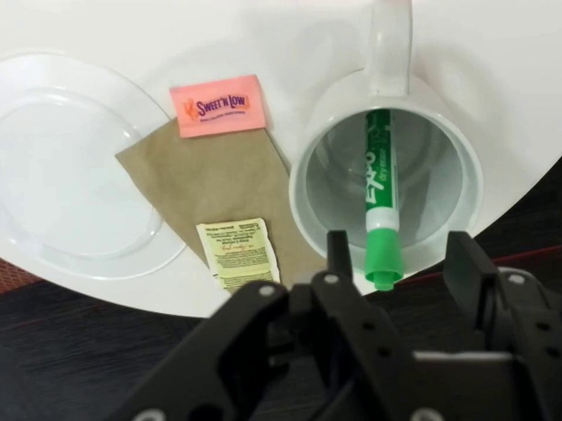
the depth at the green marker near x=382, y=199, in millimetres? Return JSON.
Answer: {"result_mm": 216}
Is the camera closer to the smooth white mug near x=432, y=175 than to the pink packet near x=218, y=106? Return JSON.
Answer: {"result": true}
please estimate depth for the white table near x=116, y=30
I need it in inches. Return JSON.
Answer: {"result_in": 11}
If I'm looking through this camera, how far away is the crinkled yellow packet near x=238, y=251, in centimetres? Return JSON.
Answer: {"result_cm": 35}
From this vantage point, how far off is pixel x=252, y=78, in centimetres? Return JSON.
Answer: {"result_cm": 29}
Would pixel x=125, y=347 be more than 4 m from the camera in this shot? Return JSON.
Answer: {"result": false}
